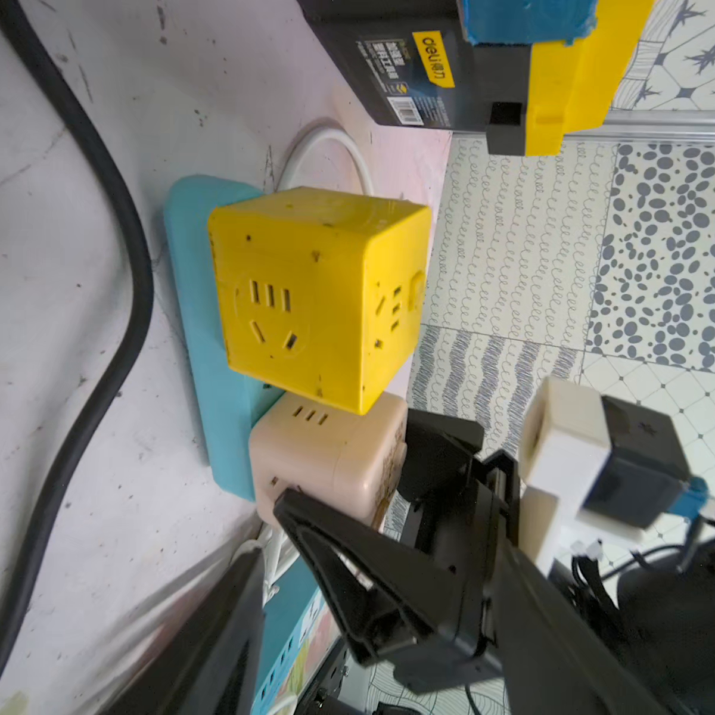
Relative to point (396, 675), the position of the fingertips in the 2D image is higher.
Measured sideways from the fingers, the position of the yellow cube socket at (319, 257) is 0.019 meters left.
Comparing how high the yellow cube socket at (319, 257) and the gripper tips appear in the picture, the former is higher.
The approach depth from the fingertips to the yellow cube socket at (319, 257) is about 0.060 meters.
